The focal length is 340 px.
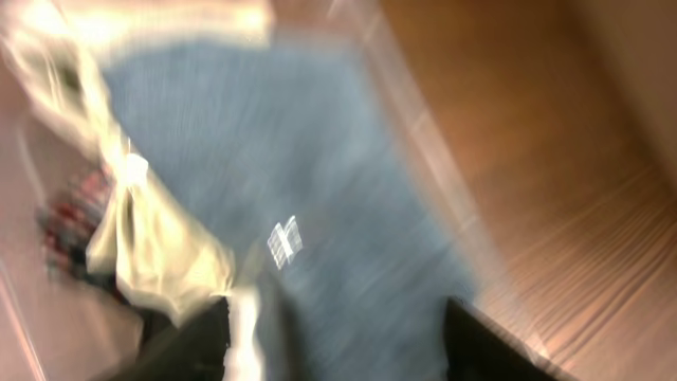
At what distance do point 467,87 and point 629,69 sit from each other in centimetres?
38.7

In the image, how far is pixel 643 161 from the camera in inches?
22.59

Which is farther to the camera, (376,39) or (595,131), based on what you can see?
(595,131)

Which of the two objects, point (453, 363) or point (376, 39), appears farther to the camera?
point (376, 39)

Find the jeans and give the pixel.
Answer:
[317,159]

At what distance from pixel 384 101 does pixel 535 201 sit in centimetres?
24.6

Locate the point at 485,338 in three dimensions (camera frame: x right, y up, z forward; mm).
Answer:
(30, -30, 71)

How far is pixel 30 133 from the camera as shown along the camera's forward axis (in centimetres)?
26.2

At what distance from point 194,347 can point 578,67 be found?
698 mm

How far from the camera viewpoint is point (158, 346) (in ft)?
0.21

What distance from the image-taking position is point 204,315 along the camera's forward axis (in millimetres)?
79

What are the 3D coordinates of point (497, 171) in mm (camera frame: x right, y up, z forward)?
(203, 25, 438)

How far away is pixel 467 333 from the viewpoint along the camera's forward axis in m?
0.08

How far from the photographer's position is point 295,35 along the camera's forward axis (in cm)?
36.6

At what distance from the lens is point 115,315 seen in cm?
25.5

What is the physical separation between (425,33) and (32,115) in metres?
0.43

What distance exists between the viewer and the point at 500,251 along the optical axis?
0.41 meters

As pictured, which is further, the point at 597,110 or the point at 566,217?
the point at 597,110
